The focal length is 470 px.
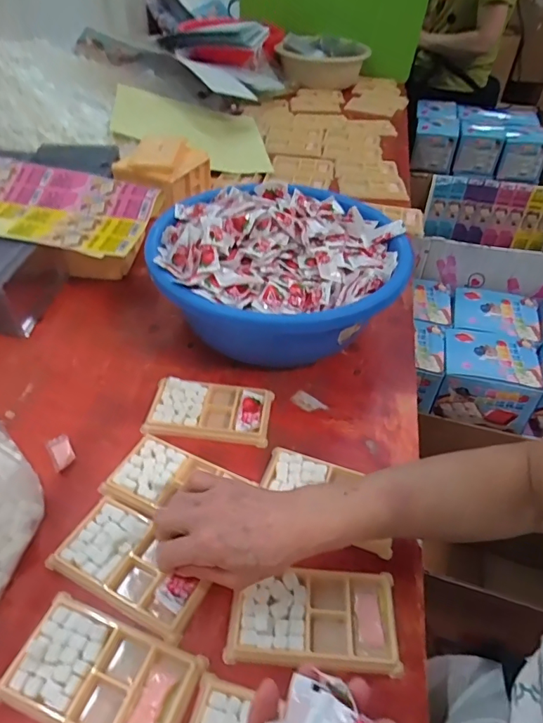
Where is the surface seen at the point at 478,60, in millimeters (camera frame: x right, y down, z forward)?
(758, -1101, 1796)

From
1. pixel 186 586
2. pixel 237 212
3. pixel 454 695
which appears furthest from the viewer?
pixel 237 212

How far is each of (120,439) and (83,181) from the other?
0.433 meters

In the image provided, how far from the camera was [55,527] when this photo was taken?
1.428 feet

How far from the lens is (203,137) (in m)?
1.116

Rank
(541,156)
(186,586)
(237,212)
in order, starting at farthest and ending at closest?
(541,156)
(237,212)
(186,586)

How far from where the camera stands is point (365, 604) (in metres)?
0.391

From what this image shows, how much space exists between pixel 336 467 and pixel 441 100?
178.5 cm

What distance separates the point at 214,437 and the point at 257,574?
0.188 meters

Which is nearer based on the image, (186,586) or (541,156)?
(186,586)

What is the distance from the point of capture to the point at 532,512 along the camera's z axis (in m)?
0.363

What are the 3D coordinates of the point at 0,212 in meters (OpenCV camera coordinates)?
(-0.393, -0.215, 0.693)

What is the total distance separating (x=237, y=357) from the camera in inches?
23.06

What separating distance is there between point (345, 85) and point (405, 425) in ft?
4.221

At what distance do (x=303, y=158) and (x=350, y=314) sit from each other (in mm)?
696

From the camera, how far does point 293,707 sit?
0.265 meters

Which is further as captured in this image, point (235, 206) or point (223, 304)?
point (235, 206)

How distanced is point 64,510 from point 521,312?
0.931m

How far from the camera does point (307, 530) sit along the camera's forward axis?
1.162 ft

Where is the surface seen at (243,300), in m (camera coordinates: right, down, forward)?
(-0.032, -0.068, 0.533)

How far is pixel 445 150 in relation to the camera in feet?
5.441

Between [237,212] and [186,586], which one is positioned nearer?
[186,586]

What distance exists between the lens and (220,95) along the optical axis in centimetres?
118.8
